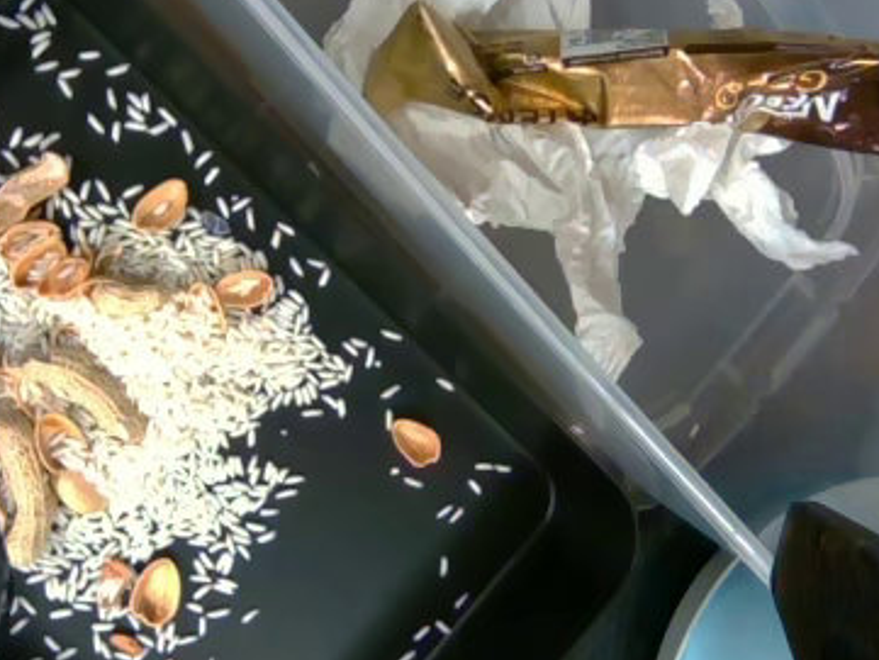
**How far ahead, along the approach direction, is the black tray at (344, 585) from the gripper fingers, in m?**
It's 0.125 m.

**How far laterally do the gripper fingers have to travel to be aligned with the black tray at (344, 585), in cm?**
1.8 cm to the left, more or less.

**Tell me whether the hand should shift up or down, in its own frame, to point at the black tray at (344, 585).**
Move the gripper down.

